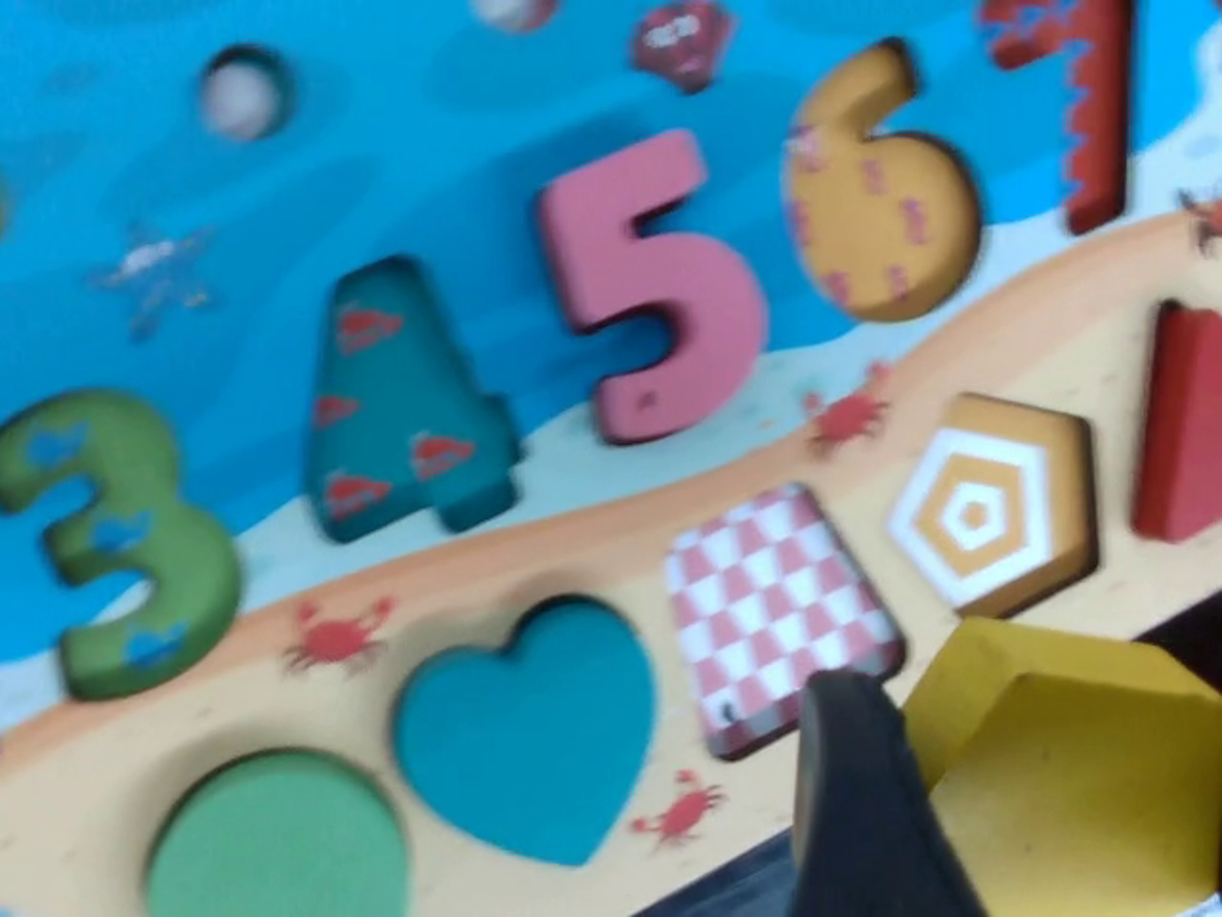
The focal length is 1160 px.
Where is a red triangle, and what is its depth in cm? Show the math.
Pixel: (1177, 505)
Edges: (1177, 304), (1177, 541)
Size in pixels = 541 - 304 = 237 px
True size ≈ 3.6 cm
Distance from the camera = focal length · true size / size in pixels = 1160 · 3.6 / 237 = 17.6 cm
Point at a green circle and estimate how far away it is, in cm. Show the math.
Pixel: (287, 831)
Edges: (165, 834), (400, 834)
Size in pixels = 400 - 165 = 235 px
True size ≈ 2.9 cm
Distance from the camera = focal length · true size / size in pixels = 1160 · 2.9 / 235 = 14.3 cm
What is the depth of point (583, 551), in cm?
16.2
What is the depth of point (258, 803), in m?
0.15
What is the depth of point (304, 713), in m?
0.15
